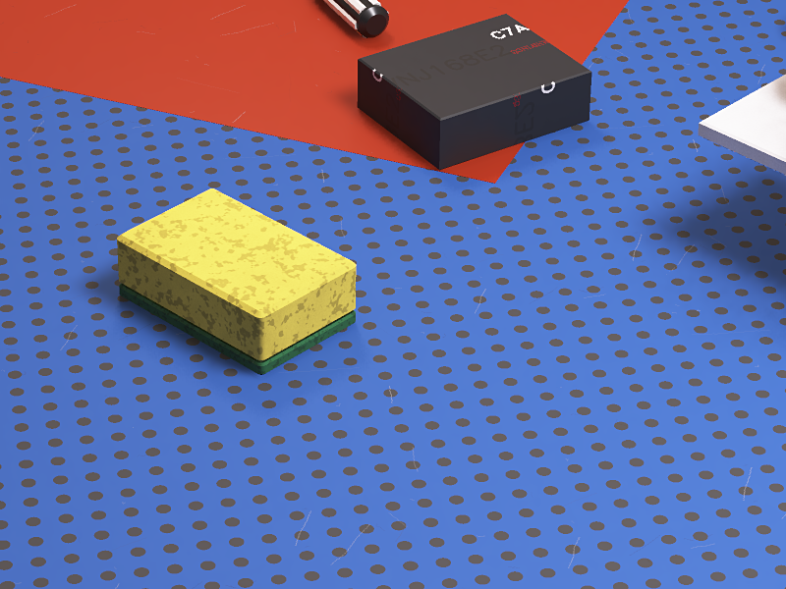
[INFO] depth at the box located at (474, 90): 1.37 m
[INFO] larger camera distance point (308, 294) or point (576, 0): Point (576, 0)
[INFO] point (464, 96) range from camera: 1.36 m
